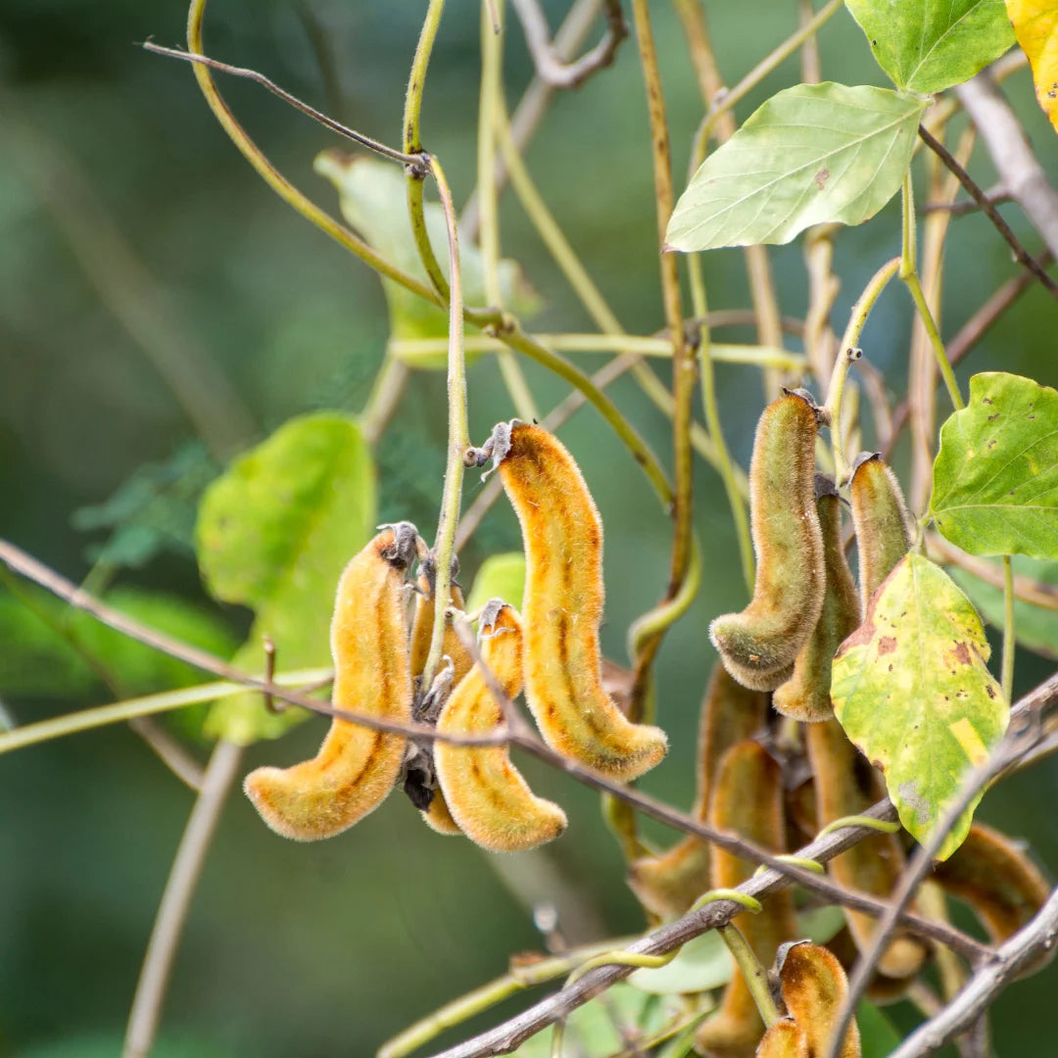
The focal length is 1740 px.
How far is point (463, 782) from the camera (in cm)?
32.2
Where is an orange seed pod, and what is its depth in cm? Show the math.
Location: (567, 607)
Edge pixels: (523, 423), (602, 772)
Apparent size = sqrt((602 - 523)**2 + (772 - 423)**2) = 358 px
True size ~ 6.9 cm
Depth = focal length * true size / apparent size = 1740 * 6.9 / 358 = 33.5 cm
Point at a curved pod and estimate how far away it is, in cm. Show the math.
Location: (355, 690)
Edge pixels: (310, 839), (406, 521)
Apparent size = sqrt((406 - 310)**2 + (839 - 521)**2) = 332 px
True size ~ 6.3 cm
Depth = focal length * true size / apparent size = 1740 * 6.3 / 332 = 33.0 cm
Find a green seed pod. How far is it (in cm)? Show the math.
Location: (779, 550)
Edge pixels: (762, 689), (797, 391)
Apparent size = sqrt((797 - 762)**2 + (689 - 391)**2) = 300 px
True size ~ 6.0 cm
Depth = focal length * true size / apparent size = 1740 * 6.0 / 300 = 34.8 cm
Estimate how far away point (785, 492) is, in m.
0.347
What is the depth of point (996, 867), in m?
0.402
